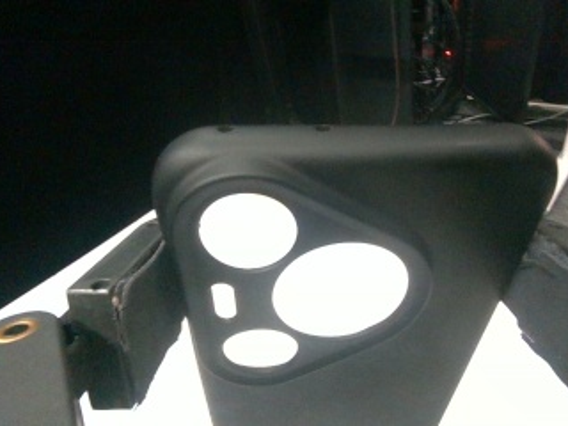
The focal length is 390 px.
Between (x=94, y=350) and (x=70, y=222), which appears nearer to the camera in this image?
(x=94, y=350)

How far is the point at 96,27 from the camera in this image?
3.365 ft

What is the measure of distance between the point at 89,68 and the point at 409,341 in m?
1.167

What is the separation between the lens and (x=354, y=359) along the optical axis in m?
0.089

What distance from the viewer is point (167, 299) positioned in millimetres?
84

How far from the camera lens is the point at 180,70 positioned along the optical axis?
125.9cm

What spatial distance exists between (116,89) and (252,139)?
3.894 ft

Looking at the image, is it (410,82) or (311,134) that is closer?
(311,134)

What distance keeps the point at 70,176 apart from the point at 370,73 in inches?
40.91

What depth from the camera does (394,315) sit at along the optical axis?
0.271 feet

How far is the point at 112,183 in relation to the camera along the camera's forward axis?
45.85 inches

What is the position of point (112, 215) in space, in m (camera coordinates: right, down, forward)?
(-0.512, 0.008, 1.185)

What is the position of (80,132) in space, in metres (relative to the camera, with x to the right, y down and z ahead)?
(-0.540, -0.216, 1.055)

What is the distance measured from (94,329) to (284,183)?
0.139 feet

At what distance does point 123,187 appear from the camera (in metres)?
1.191

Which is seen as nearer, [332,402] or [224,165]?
[224,165]

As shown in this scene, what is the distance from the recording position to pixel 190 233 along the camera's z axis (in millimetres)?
73

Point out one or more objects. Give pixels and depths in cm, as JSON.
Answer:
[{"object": "black phone case", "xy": [348, 293], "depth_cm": 8.0}]
